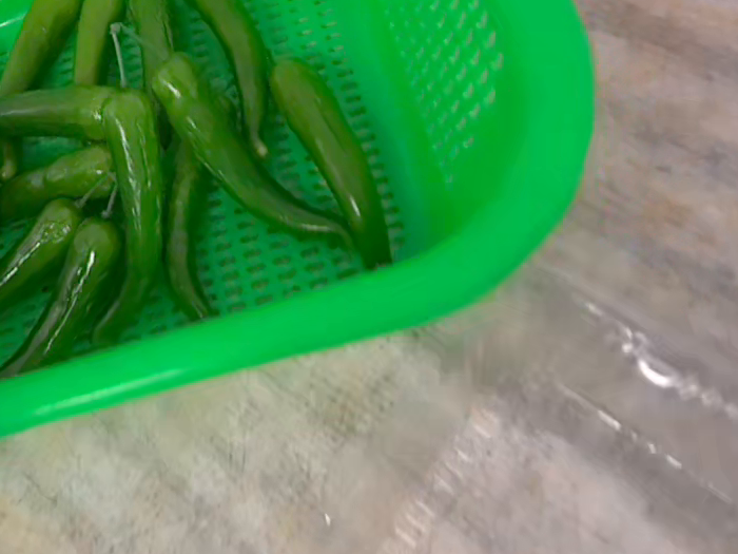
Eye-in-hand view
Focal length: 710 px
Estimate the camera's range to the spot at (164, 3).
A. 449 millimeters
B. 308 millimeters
B. 308 millimeters
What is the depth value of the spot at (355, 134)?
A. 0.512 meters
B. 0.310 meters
B. 0.310 meters
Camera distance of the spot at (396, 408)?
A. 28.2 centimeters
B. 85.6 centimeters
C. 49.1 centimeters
A. 28.2 centimeters
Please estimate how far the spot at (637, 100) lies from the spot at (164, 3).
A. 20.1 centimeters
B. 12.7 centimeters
A. 20.1 centimeters
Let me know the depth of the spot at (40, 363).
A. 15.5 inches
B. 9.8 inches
B. 9.8 inches
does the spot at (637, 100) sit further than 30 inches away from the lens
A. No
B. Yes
A. No
